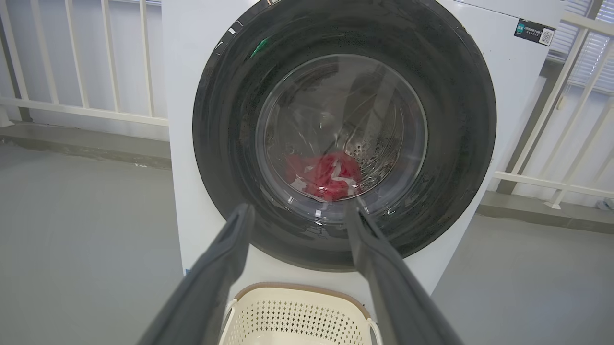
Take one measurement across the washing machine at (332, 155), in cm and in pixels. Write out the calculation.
Real span ≈ 56.7 cm
Edges: (171, 155), (501, 155)
Span in pixels = 501 - 171 = 330 px
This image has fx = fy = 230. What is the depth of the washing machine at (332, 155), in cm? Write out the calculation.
Depth = focal length · real span / span in pixels = 230 · 56.7 / 330 = 39.5 cm
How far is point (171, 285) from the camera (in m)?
0.591
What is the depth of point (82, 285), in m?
0.561
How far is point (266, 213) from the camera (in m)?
0.415
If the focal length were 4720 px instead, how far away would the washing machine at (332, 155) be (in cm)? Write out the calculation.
Depth = focal length · real span / span in pixels = 4720 · 56.7 / 330 = 811.0 cm
